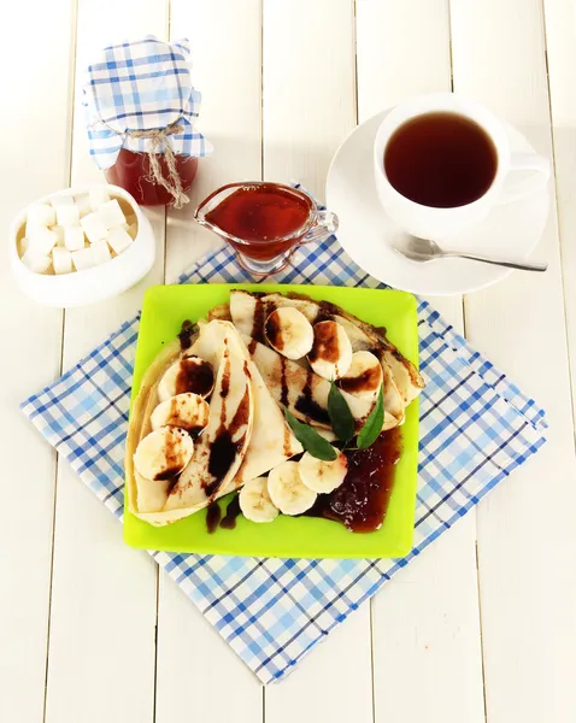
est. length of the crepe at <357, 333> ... 151 mm.
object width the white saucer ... 150 mm.
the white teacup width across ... 94 mm.
